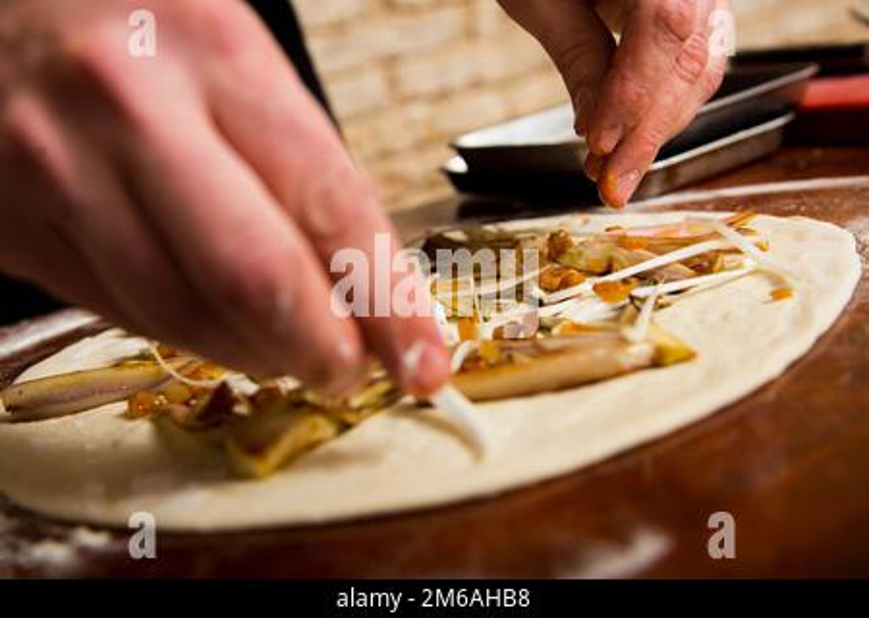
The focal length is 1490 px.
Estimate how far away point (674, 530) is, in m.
0.44
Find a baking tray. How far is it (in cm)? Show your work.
Position in the image: (703, 130)
Opposite edges: (464, 157), (815, 72)
Apparent size = √((815 − 464)² + (157 − 72)²) = 361 px
Actual size ≈ 20.1 cm
Distance from the camera = focal length × actual size ÷ apparent size = 1490 × 20.1 ÷ 361 = 83.0 cm
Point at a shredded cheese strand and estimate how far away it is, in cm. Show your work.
Position in the image: (640, 267)
Opposite edges: (545, 300), (740, 236)
Apparent size = √((740 − 545)² + (300 − 236)²) = 205 px
Actual size ≈ 8.4 cm
Distance from the camera = focal length × actual size ÷ apparent size = 1490 × 8.4 ÷ 205 = 61.1 cm
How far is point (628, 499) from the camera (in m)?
0.46
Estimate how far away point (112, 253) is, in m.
0.44
